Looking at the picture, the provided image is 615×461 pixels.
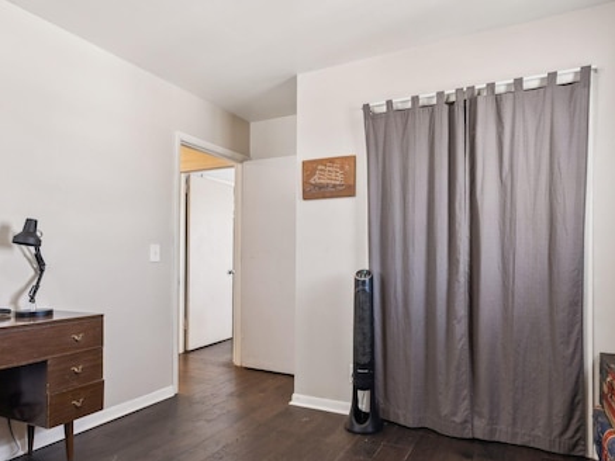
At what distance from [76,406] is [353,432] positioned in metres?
1.55

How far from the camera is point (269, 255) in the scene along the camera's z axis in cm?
395

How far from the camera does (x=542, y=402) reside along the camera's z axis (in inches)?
80.6

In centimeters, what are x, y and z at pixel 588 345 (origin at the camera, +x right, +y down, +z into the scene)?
(155, 63, 199)

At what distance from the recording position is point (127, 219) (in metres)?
3.03

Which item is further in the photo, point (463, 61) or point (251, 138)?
point (251, 138)

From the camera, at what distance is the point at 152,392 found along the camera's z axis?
122 inches

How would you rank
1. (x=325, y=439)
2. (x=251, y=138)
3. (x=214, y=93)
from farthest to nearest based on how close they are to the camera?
(x=251, y=138), (x=214, y=93), (x=325, y=439)

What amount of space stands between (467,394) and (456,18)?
87.6 inches

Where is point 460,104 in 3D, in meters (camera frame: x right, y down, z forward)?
(0.94, -0.76, 2.38)

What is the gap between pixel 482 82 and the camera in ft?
7.92

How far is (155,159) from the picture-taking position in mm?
3250

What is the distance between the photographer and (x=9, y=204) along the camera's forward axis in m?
2.40

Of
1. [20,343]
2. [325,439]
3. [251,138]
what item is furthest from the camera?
[251,138]

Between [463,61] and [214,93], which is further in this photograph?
[214,93]

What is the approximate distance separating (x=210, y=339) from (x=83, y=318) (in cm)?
288

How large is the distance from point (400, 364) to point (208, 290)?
121 inches

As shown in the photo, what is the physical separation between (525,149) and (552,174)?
0.21 m

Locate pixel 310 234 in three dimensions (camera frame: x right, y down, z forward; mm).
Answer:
(36, 34, 2983)

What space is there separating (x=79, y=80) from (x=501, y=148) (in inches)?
105

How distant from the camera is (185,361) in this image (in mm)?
4266

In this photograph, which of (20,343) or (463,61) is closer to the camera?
(20,343)

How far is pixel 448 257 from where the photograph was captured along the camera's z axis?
2360mm
